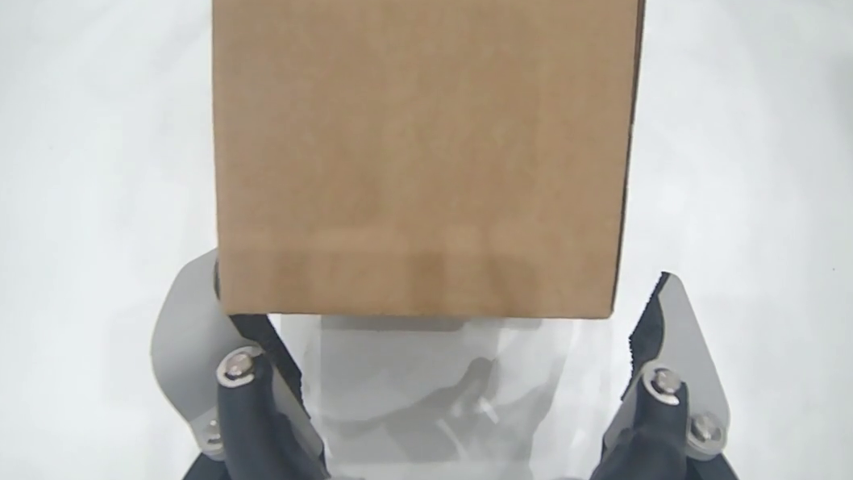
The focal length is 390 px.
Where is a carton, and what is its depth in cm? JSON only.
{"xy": [424, 49], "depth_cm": 6.9}
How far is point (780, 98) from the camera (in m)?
0.209
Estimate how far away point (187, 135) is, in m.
0.163
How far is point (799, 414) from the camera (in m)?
0.154
